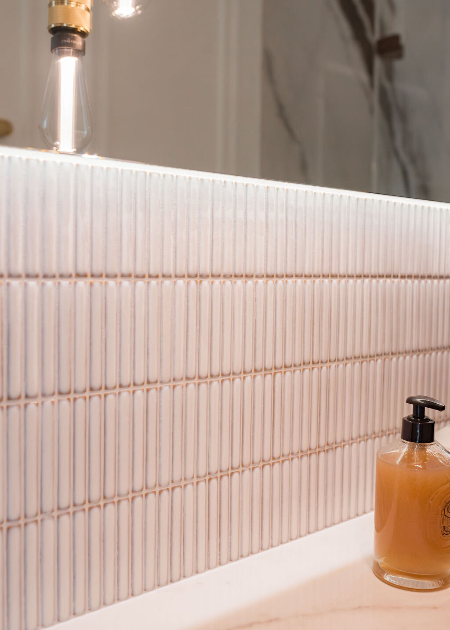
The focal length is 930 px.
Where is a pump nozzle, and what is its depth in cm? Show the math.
Position in the image: (419, 420)
Opposite edges: (413, 441), (426, 396)
Size in the image = √((426 − 413)² + (441 − 396)²) = 47 px
Actual size ≈ 4.5 cm
Distance = focal length × actual size / size in the image = 930 × 4.5 / 47 = 89.0 cm
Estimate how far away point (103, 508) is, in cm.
79.6
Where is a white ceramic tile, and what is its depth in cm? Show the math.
Position in the image: (16, 216)
Opposite edges: (14, 276), (17, 158)
Size in the image = √((17 − 14)² + (276 − 158)²) = 118 px
Actual size ≈ 9.3 cm
Distance = focal length × actual size / size in the image = 930 × 9.3 / 118 = 73.3 cm
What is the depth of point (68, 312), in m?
0.761
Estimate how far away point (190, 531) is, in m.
0.858
